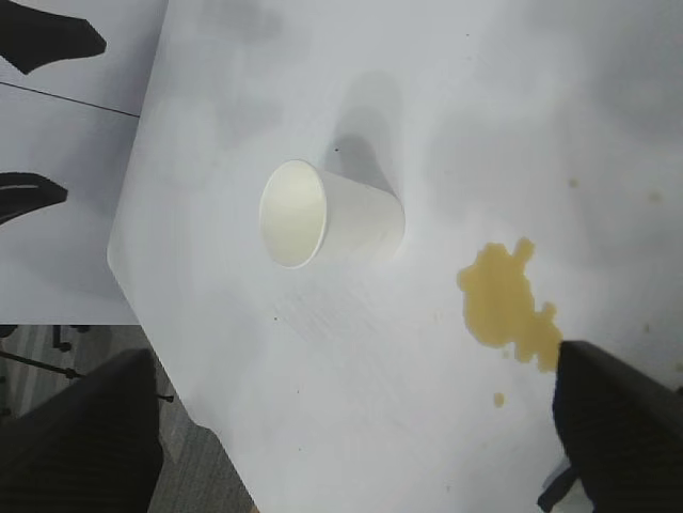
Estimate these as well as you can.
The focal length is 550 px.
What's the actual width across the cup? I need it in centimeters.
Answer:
about 5.3 centimetres
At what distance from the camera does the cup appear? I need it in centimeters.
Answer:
about 31.2 centimetres
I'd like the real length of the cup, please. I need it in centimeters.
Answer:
about 9.6 centimetres
